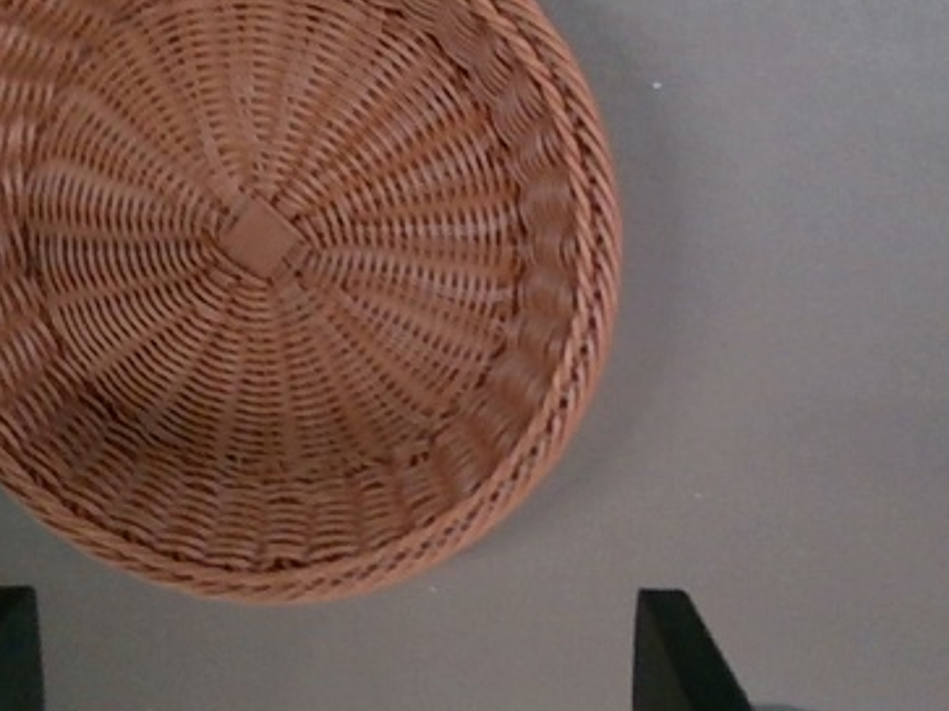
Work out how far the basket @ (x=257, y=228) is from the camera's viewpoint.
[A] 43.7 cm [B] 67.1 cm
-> [A]
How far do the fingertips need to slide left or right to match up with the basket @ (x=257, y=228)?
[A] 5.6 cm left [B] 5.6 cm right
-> [A]
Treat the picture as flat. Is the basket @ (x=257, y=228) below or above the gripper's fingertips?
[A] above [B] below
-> [A]
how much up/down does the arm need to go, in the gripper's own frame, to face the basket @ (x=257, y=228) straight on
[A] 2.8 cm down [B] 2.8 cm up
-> [B]
